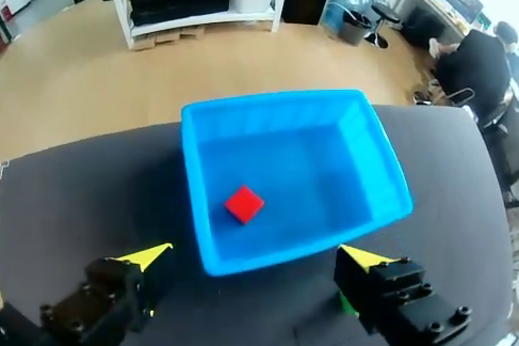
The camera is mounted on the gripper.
Question: How wide is the red cube, for grasping purposes? Roughly is fine.
Answer: I'd put it at 0.03 meters.

Question: How far into the scene is the red cube, counting from the camera? Roughly is fine.
Answer: About 0.22 meters from the camera.

